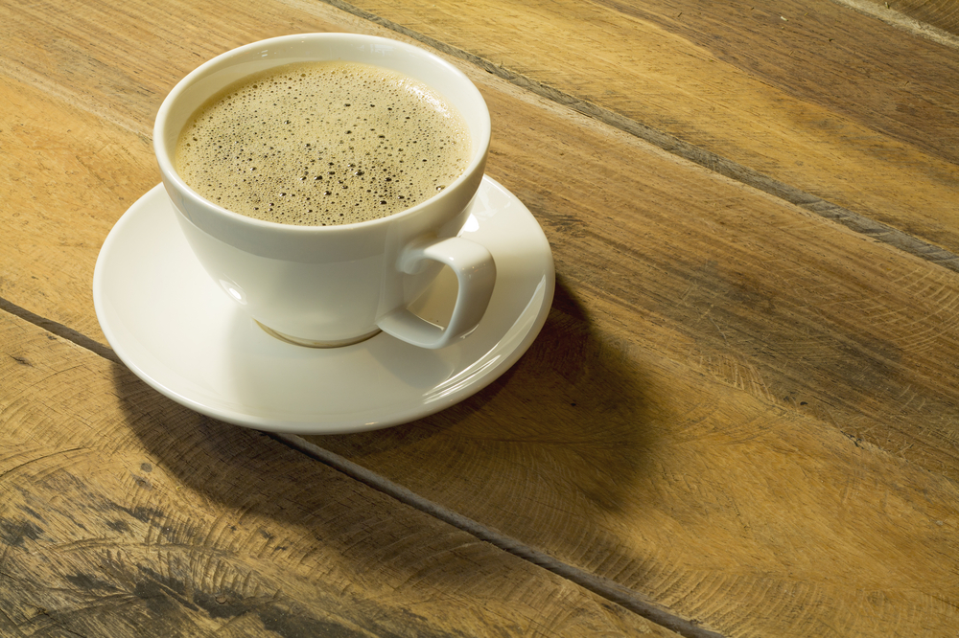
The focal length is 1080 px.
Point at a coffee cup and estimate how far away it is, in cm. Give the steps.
Position in the image: (349, 252)
Edges: (179, 82), (476, 327)
Size in pixels = √((476 − 179)² + (327 − 82)²) = 385 px
True size ≈ 11.4 cm
Distance from the camera = focal length × true size ÷ size in pixels = 1080 × 11.4 ÷ 385 = 32.0 cm
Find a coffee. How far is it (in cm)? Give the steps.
Position in the image: (322, 145)
Edges: (175, 153), (469, 139)
Size in pixels = √((469 − 175)² + (153 − 139)²) = 294 px
True size ≈ 9.3 cm
Distance from the camera = focal length × true size ÷ size in pixels = 1080 × 9.3 ÷ 294 = 34.2 cm
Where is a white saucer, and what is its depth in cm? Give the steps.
Position in the image: (296, 376)
Edges: (105, 330), (538, 330)
Size in pixels = 538 − 105 = 433 px
True size ≈ 13.7 cm
Distance from the camera = focal length × true size ÷ size in pixels = 1080 × 13.7 ÷ 433 = 34.2 cm
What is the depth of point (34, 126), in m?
0.42
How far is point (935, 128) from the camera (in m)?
0.46
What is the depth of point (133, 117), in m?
0.43
